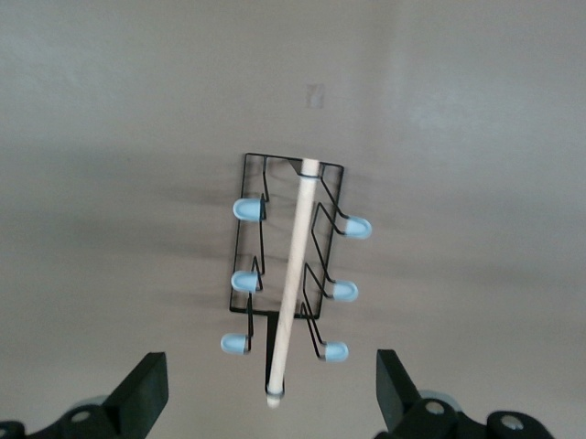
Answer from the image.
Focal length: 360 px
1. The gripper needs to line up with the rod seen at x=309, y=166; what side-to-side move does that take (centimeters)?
For the rod seen at x=309, y=166: 2 cm to the right.
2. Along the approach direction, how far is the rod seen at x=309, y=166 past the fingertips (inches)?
Something like 6 in.
